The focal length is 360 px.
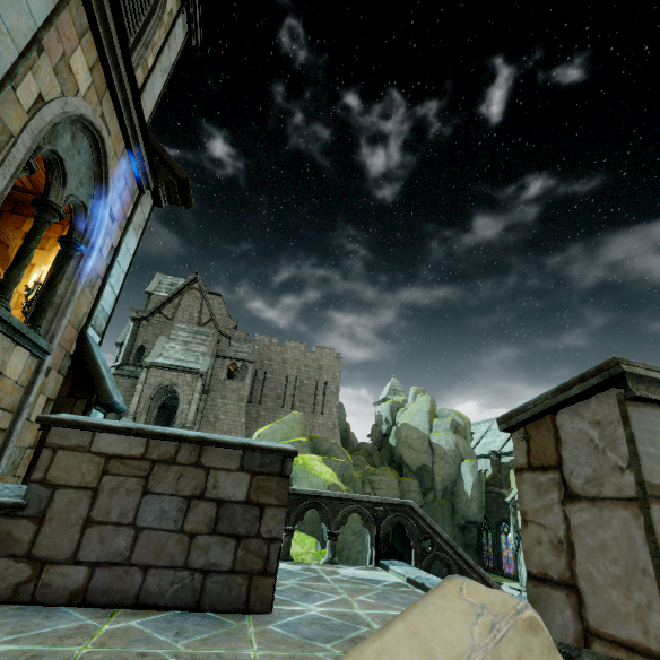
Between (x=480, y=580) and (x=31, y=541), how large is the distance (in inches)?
304

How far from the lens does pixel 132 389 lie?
30.5 meters

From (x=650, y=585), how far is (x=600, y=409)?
21.9 inches

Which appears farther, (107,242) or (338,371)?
(338,371)

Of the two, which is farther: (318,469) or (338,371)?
(338,371)

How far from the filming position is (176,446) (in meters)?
3.96

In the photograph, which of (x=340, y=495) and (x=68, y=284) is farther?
(x=340, y=495)

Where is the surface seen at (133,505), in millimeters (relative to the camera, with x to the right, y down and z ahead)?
(-2000, 1800, 3646)

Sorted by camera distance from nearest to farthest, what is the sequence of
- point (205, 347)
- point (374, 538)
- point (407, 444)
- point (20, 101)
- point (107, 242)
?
point (20, 101) < point (107, 242) < point (374, 538) < point (205, 347) < point (407, 444)

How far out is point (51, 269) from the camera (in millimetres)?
5437

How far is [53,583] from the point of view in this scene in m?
3.27

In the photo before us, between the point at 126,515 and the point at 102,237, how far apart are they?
449 cm

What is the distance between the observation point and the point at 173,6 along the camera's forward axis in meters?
9.23

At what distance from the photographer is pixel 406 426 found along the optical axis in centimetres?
3976

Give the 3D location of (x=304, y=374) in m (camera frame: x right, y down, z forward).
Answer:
(-2.71, 4.84, 38.36)

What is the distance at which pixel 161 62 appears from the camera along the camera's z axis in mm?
8989

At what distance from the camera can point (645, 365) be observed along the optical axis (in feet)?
4.37

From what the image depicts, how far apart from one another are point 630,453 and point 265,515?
3.59m

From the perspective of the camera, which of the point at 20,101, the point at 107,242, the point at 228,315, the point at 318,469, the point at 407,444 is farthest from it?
the point at 228,315

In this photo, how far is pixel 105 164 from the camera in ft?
18.6

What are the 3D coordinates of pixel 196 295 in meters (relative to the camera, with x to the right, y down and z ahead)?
(-13.25, -3.33, 35.93)

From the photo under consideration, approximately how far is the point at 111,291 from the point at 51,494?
4.20 metres

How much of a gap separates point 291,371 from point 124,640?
117 feet
